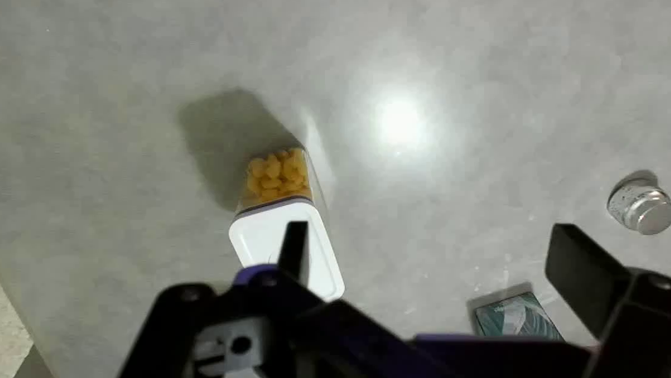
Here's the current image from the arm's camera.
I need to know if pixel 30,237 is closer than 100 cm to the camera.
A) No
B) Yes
B) Yes
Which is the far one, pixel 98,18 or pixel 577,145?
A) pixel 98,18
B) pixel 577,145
B) pixel 577,145
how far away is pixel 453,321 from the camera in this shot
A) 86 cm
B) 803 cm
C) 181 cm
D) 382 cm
A) 86 cm
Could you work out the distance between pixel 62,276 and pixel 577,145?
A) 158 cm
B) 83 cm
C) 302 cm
B) 83 cm
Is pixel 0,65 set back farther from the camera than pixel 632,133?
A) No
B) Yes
A) No
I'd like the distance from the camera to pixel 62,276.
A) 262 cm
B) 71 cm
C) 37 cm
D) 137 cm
B) 71 cm
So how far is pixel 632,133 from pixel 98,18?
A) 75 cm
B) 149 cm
A) 75 cm
